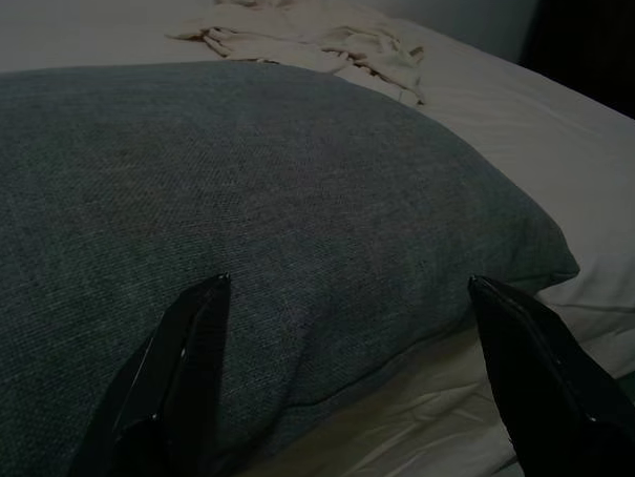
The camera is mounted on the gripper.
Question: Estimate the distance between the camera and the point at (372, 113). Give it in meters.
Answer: 0.234

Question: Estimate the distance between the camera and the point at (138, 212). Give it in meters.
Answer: 0.129

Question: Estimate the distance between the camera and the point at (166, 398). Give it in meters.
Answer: 0.069

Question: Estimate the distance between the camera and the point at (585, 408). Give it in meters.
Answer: 0.067

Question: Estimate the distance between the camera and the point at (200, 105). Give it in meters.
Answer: 0.193

